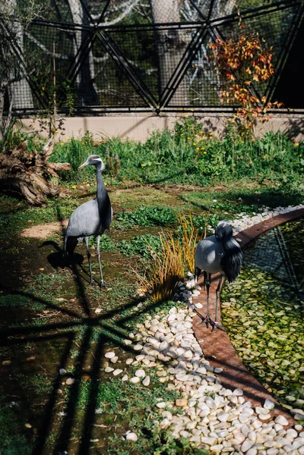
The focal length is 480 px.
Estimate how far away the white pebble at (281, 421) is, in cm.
291.8
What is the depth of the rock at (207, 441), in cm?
282.1
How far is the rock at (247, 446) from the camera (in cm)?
276.2
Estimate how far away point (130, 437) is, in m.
2.85
